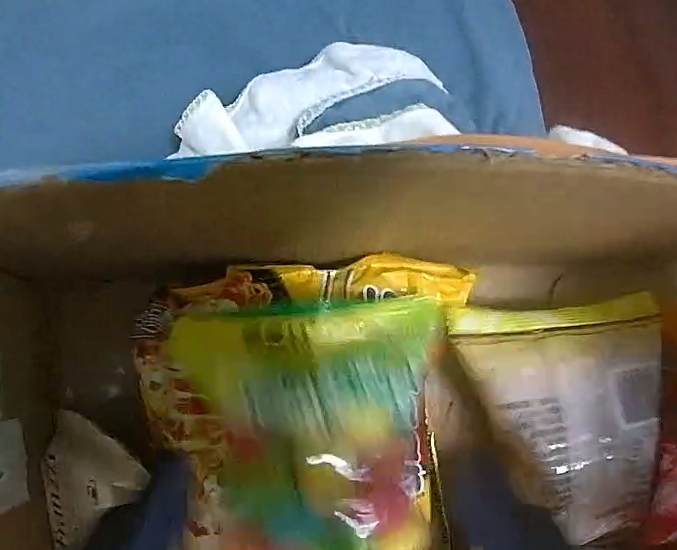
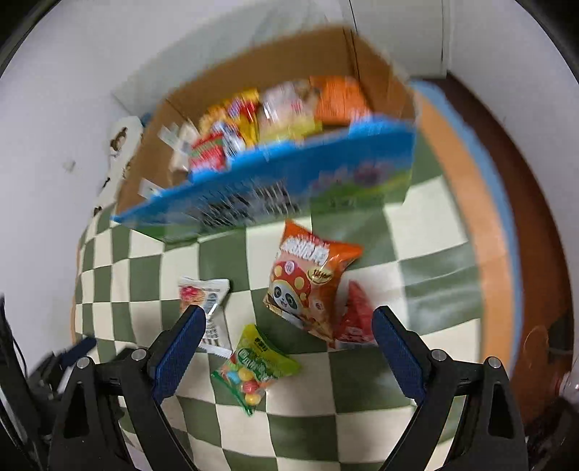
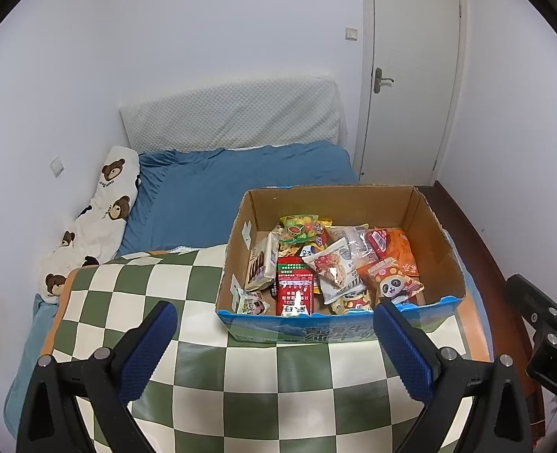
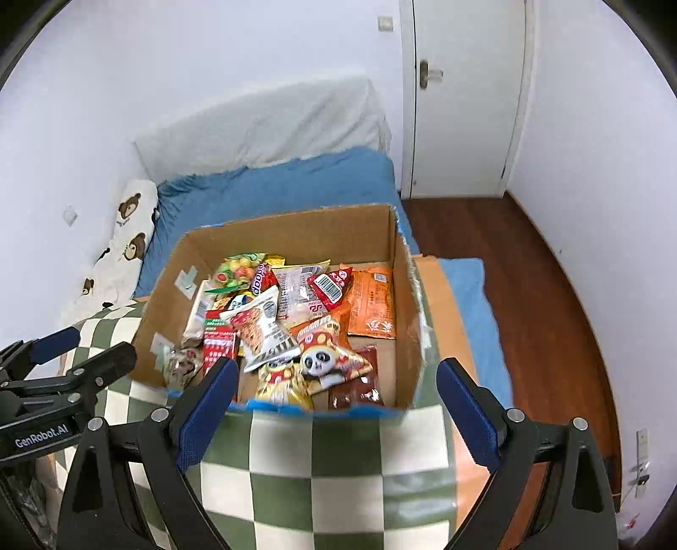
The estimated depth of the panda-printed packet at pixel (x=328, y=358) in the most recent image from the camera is 26.0 cm.
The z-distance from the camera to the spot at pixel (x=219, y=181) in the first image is 9.1 cm.
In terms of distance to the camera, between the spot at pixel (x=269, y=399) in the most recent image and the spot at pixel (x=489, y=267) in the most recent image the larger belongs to the spot at pixel (x=489, y=267) in the most recent image.
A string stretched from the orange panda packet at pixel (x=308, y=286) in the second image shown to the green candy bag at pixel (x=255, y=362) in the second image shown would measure 10.8 cm.
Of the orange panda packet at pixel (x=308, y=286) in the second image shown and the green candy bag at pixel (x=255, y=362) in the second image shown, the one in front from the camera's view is the orange panda packet.
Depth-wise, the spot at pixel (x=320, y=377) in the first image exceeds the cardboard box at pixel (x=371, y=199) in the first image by 3.2 cm.
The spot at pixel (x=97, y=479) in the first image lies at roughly 15.8 cm from the camera.
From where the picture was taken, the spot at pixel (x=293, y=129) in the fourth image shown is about 127.9 cm away.
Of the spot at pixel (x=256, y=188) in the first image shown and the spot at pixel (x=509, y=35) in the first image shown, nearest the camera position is the spot at pixel (x=256, y=188) in the first image shown.
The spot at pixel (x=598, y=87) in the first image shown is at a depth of 122.5 cm.
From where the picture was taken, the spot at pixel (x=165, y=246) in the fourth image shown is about 106.5 cm away.
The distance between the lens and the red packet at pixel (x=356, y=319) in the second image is 17.4 cm.
